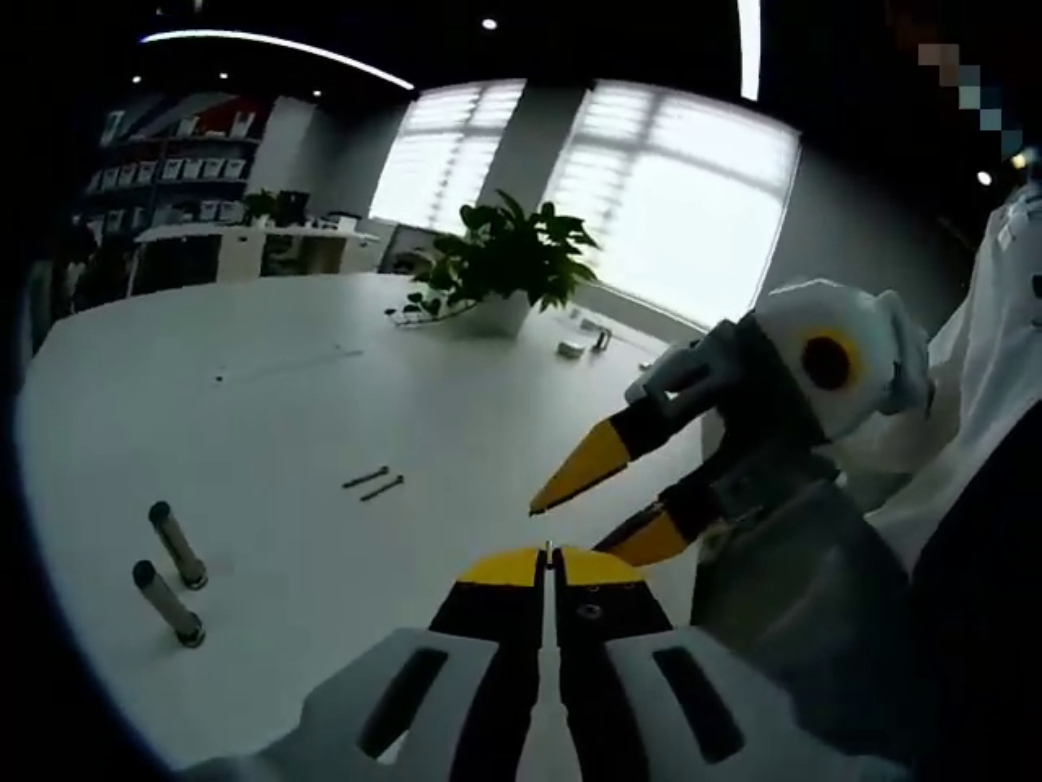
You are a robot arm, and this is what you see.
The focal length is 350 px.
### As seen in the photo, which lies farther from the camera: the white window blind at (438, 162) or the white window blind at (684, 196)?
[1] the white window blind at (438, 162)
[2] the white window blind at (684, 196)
1

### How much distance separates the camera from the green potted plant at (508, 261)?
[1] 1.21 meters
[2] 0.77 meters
2

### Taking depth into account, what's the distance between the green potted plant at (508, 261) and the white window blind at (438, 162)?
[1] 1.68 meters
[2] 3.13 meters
2

